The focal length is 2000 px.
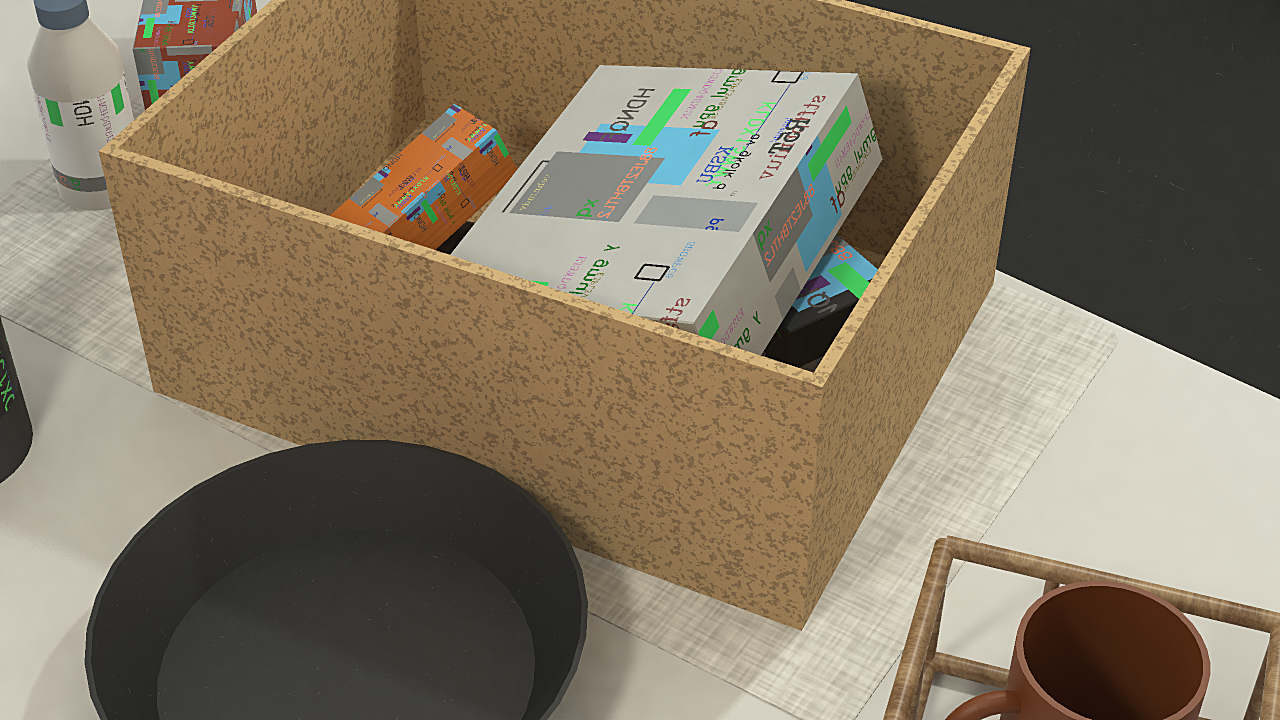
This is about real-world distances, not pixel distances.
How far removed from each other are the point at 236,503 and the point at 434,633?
0.13 m

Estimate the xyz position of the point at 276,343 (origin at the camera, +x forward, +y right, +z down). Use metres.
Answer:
(1.058, -0.193, -0.009)

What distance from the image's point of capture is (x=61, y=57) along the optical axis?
1191 mm

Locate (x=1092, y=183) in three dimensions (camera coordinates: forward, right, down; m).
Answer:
(2.636, 0.597, -0.233)

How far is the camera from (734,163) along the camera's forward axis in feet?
3.45

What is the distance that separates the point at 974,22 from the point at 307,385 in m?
2.03

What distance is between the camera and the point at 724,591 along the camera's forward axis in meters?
1.02

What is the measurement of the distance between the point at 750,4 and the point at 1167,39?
6.196 feet

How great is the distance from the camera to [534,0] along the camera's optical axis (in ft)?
4.01

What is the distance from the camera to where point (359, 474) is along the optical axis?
105.0 centimetres

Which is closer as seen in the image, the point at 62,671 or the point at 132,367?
the point at 62,671

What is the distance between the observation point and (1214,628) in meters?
1.01

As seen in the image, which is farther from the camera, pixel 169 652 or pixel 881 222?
pixel 881 222

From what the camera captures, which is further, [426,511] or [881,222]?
[881,222]

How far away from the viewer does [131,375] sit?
1.15 metres

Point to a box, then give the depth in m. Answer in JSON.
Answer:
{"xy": [686, 195], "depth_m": 1.042}

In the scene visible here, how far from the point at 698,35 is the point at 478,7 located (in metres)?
0.15

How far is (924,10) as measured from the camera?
2942 millimetres
